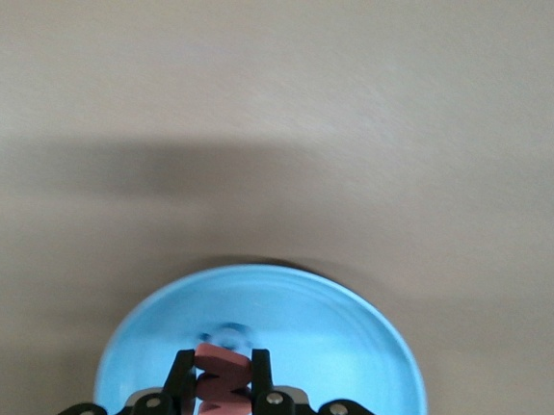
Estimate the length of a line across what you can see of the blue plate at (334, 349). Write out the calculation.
Real span ≈ 17.0 cm
Edges: (116, 332), (414, 360)
Apparent span = sqrt((414 - 116)^2 + (360 - 332)^2) = 299 px
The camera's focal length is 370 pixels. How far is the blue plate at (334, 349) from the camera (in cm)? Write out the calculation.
Distance = focal length * real span / apparent span = 370 * 17.0 / 299 = 21.0 cm
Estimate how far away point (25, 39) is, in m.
0.206
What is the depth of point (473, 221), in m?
0.213
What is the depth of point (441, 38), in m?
0.194
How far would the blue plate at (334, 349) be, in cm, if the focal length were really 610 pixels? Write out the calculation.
Distance = focal length * real span / apparent span = 610 * 17.0 / 299 = 34.7 cm
